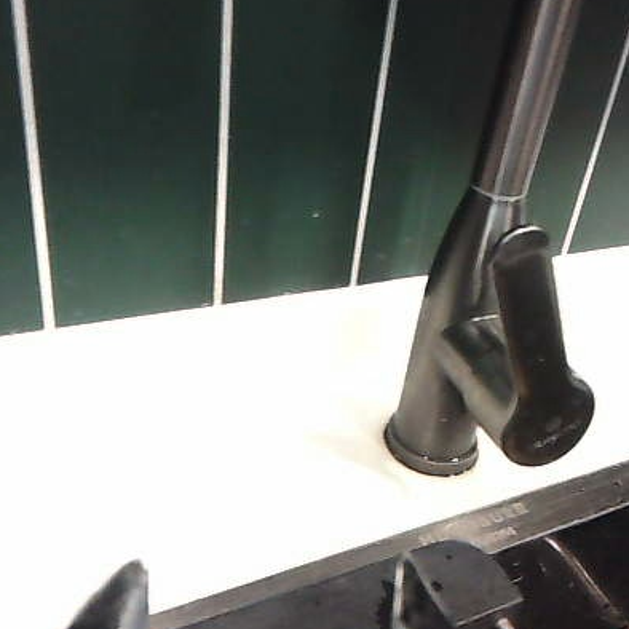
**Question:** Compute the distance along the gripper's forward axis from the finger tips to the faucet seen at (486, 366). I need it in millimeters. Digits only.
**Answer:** 185

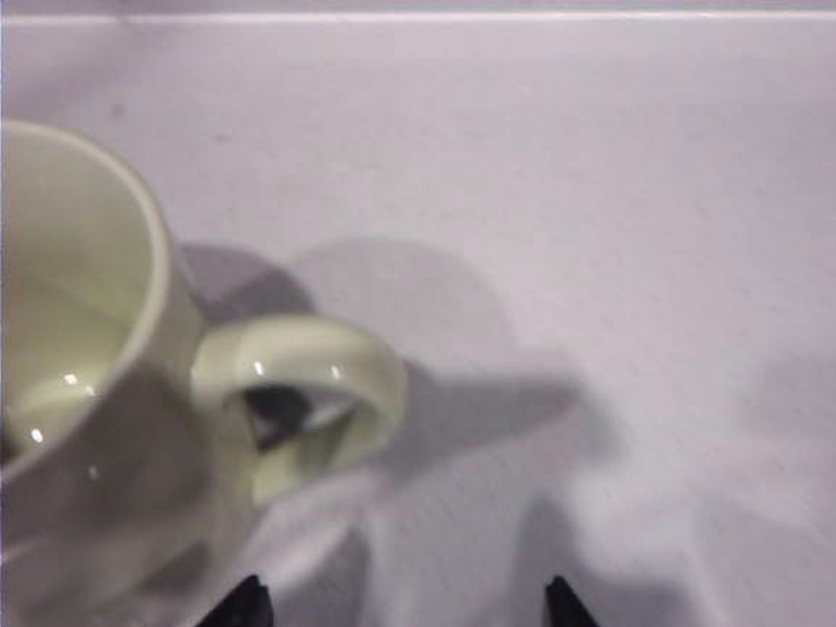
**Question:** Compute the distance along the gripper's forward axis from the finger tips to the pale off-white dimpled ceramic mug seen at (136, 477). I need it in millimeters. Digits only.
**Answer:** 22

